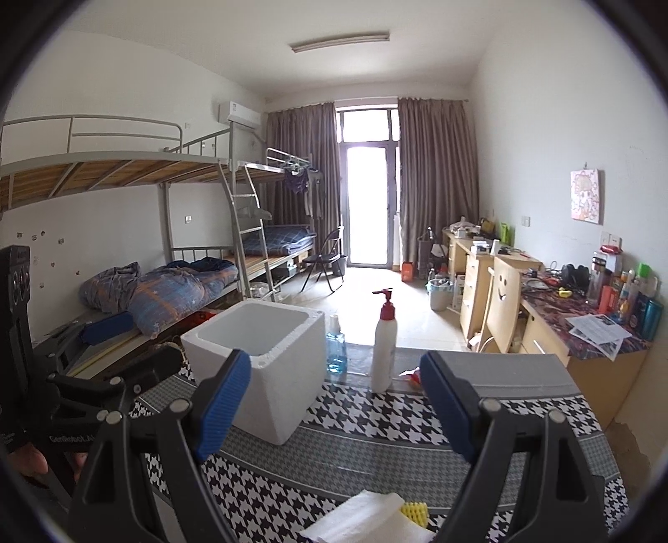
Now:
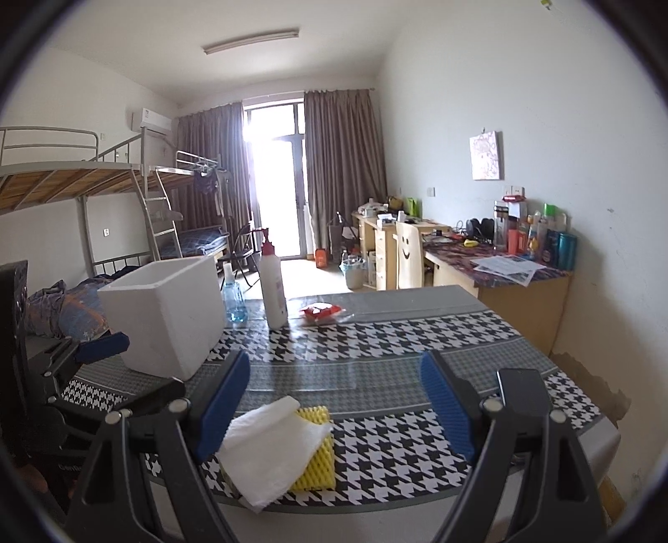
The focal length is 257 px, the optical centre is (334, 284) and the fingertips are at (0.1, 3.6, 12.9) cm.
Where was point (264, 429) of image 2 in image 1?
[371, 533]
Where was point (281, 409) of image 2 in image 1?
[388, 510]
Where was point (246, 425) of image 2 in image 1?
[357, 524]
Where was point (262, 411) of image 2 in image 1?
[371, 510]
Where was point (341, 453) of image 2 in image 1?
out of view
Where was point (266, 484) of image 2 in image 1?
out of view
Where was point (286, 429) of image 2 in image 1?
[389, 529]
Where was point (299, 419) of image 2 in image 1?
[401, 517]
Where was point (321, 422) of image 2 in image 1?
[420, 520]
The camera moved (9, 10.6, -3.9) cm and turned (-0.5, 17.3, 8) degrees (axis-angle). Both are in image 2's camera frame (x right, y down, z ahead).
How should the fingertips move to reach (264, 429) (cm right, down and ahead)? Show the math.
Match in image 1: (371, 533)
Lens distortion: too large to triangulate
Depth by eye ≈ 21.4 cm
Right of the camera ≈ -6.8 cm
Down from the camera ≈ 14.1 cm
Offset = (right, down, depth) - fingertips = (-6.8, 14.1, 21.4) - (0.1, 3.6, 12.9) = (-6.9, 10.5, 8.5) cm
If I closed now, would that point be between the fingertips? no
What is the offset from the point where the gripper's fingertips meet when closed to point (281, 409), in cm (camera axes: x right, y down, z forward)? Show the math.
Match in image 1: (388, 510)
Lens distortion: too large to triangulate
Depth by eye ≈ 25.0 cm
Right of the camera ≈ -5.7 cm
Down from the camera ≈ 13.5 cm
Offset = (right, down, depth) - fingertips = (-5.7, 13.5, 25.0) - (0.1, 3.6, 12.9) = (-5.8, 9.9, 12.1) cm
If I closed now, would that point be between the fingertips? no
